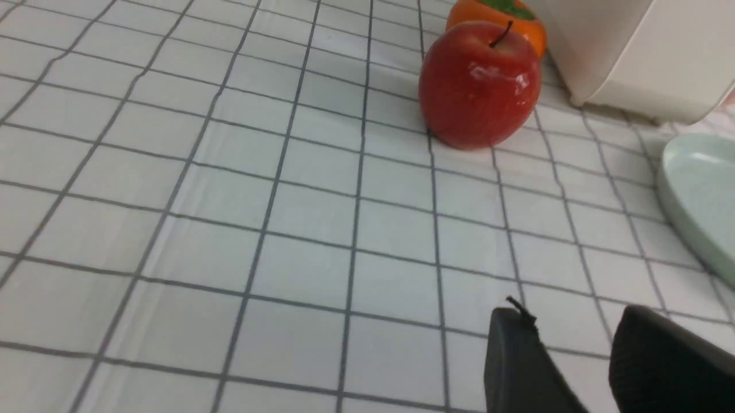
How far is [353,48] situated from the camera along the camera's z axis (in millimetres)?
393

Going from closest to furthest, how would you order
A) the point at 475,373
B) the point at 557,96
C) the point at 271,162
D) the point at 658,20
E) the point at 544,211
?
1. the point at 475,373
2. the point at 271,162
3. the point at 544,211
4. the point at 658,20
5. the point at 557,96

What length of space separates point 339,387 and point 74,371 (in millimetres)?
93

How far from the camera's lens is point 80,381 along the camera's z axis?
17.5cm

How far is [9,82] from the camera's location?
261 mm

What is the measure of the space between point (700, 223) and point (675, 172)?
0.052 m

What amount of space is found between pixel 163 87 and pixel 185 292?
5.55 inches

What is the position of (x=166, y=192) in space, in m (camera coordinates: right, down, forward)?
(-0.095, -0.010, 0.243)

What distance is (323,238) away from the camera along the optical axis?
0.826 feet

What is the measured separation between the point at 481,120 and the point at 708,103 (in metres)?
0.234

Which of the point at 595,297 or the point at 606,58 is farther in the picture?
the point at 606,58

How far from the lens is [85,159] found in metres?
0.242

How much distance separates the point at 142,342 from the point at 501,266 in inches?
6.95

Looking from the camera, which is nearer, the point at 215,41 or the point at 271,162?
the point at 271,162

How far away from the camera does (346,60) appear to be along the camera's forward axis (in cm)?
37.7

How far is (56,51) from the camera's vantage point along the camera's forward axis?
28.9cm

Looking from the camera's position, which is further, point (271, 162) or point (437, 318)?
point (271, 162)

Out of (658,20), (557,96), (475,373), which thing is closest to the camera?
(475,373)

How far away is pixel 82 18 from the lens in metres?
0.317

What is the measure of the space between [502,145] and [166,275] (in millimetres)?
238

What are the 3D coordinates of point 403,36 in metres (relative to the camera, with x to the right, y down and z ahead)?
(0.028, -0.148, 0.436)

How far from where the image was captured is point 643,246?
32.9cm

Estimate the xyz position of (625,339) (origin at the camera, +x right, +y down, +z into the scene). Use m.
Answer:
(0.053, 0.026, 0.108)
